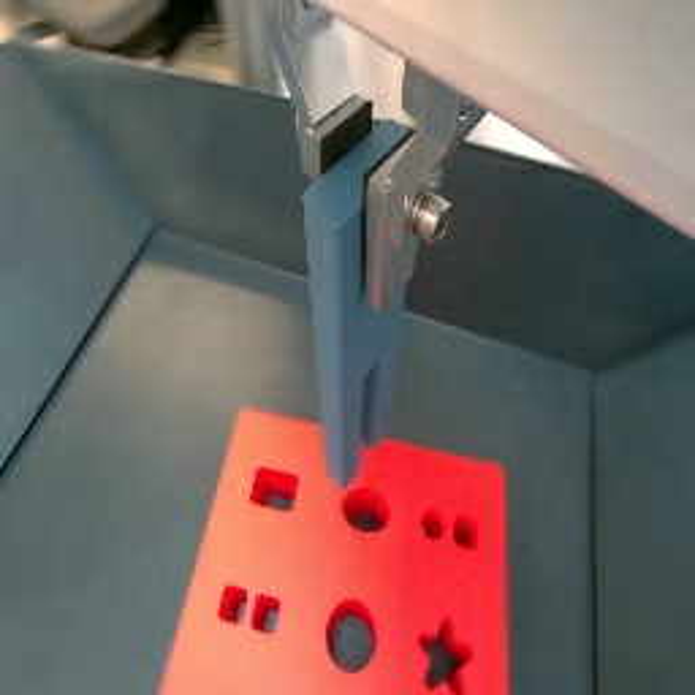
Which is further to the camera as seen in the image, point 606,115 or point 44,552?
point 44,552

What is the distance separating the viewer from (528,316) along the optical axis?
17.14 inches

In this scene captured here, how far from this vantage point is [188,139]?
0.46 metres

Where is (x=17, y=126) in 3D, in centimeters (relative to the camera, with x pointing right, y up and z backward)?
(-32.7, 16.9, -42.6)

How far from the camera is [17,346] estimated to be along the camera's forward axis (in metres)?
0.41

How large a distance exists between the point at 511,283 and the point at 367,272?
13.07 inches

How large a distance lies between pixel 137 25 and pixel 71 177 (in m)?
1.32

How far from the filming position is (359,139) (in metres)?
0.13

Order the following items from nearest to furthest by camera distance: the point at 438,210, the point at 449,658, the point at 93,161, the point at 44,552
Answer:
the point at 438,210, the point at 449,658, the point at 44,552, the point at 93,161

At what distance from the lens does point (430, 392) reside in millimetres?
438

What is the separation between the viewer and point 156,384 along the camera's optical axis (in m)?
0.44

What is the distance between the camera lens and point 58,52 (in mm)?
436

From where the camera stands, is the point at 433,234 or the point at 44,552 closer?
the point at 433,234

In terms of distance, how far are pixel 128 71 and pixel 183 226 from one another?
0.14 meters

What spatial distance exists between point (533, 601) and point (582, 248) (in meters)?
0.23

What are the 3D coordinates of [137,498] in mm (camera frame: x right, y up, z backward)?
(-188, -105, -391)

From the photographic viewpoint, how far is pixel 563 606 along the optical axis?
34.8 centimetres

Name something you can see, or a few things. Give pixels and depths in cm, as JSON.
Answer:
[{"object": "red block", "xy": [294, 576], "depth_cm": 31.4}]
